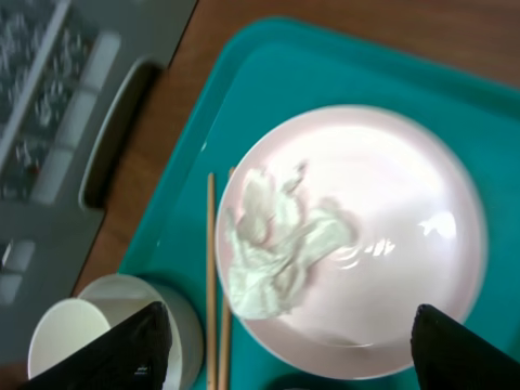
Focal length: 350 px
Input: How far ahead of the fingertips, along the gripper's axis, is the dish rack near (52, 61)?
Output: Roughly 204mm
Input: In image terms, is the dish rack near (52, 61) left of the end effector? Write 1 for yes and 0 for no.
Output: 1
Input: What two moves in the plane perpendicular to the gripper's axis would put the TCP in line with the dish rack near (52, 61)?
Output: 178mm to the left; 53mm up
